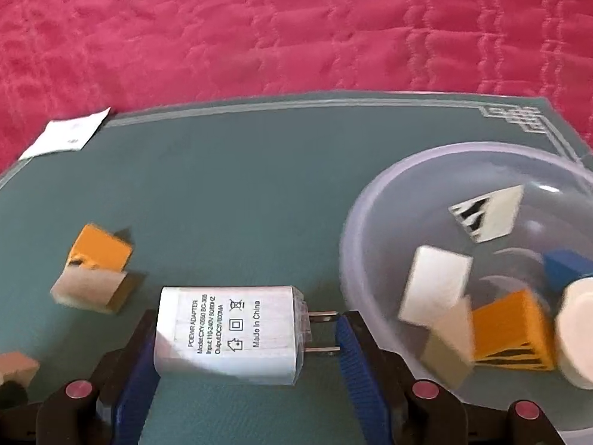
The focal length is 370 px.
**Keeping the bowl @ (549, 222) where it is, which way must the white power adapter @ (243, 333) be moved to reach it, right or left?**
right

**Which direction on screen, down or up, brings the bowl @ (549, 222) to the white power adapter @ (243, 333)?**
down

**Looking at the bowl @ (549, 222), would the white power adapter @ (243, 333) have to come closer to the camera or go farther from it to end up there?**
farther

